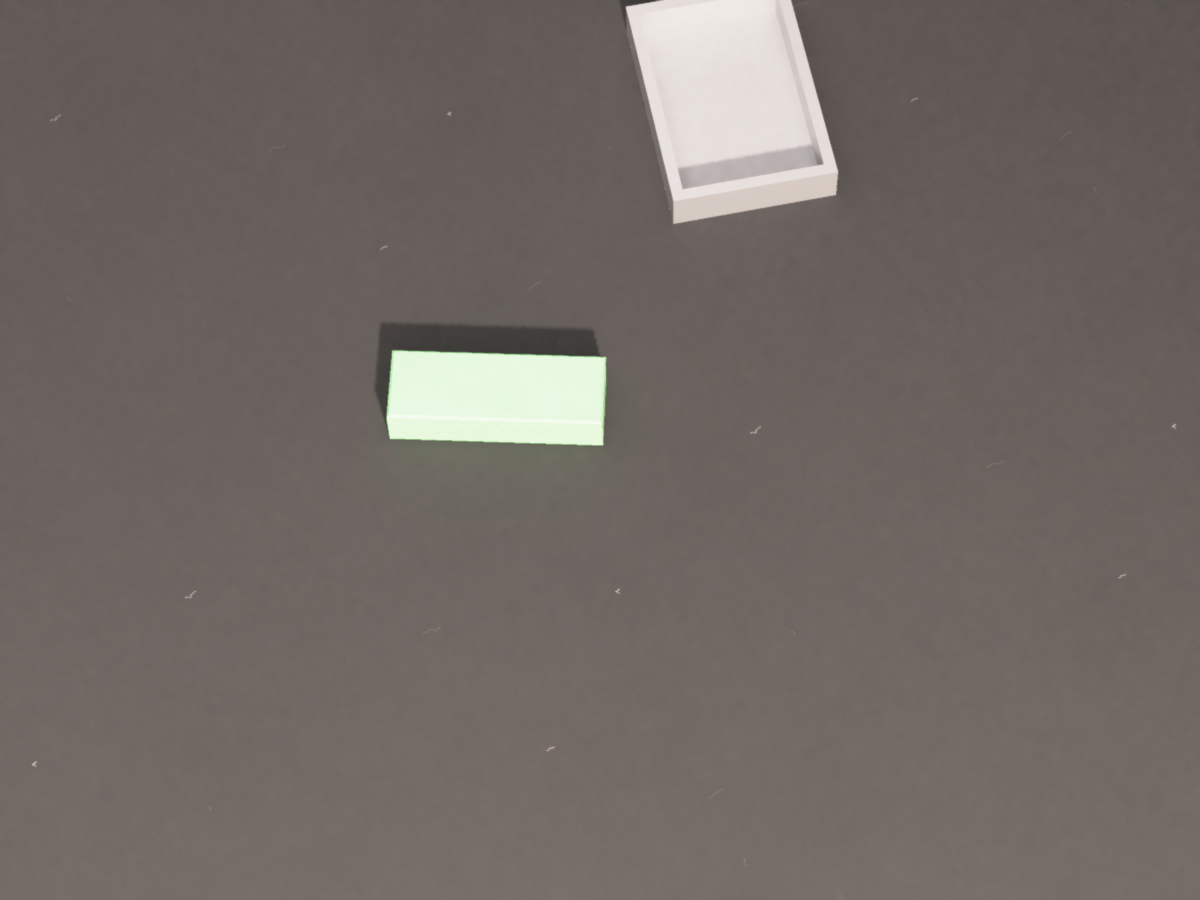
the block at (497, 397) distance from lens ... 3.8 ft
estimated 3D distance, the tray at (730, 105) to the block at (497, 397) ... 0.5 ft
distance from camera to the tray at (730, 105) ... 4.1 ft
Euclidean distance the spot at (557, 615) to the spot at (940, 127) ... 0.9 ft
